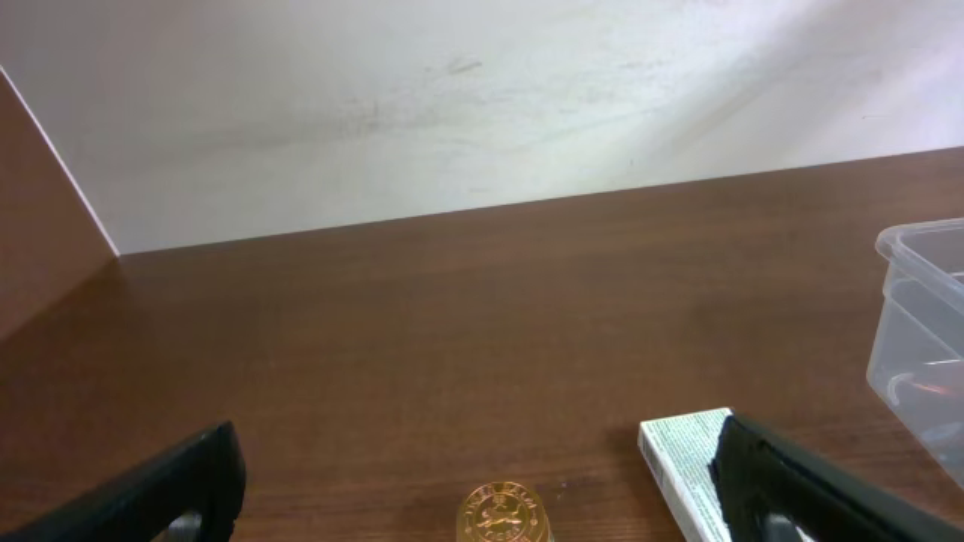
The gold-topped jar at column 500, row 511 closer than 20 centimeters to the fingertips?
Answer:
yes
